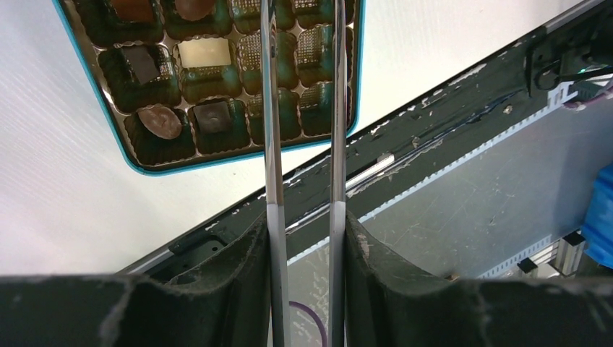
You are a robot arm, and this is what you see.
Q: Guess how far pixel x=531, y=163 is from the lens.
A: around 18.7 inches
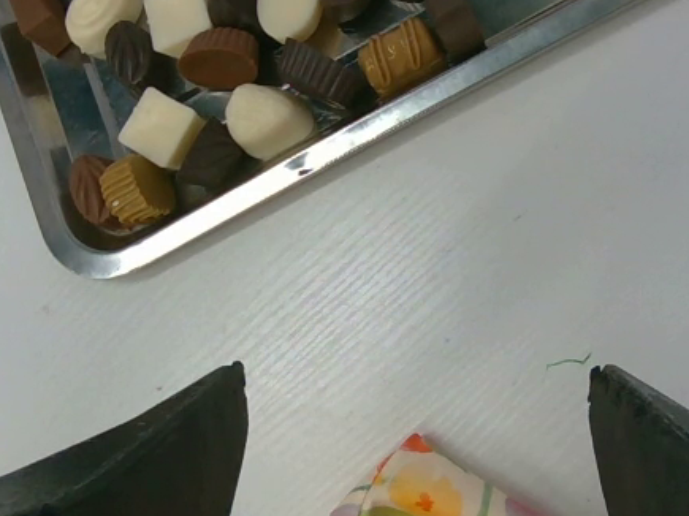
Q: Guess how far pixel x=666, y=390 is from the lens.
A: around 9.1 inches
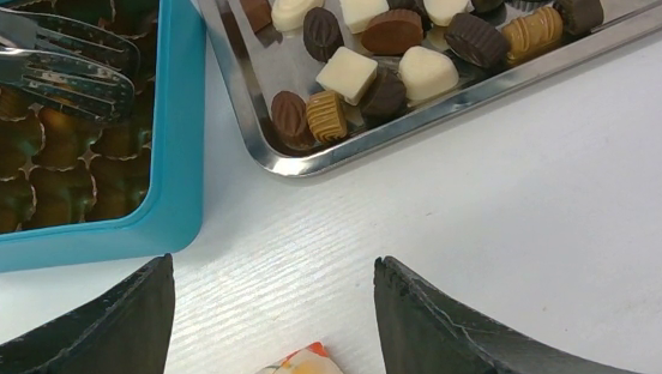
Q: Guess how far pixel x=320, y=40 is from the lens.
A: around 12.8 inches
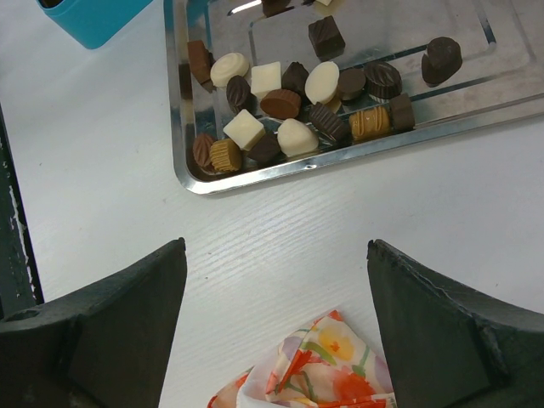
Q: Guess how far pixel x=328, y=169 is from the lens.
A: around 12.0 inches
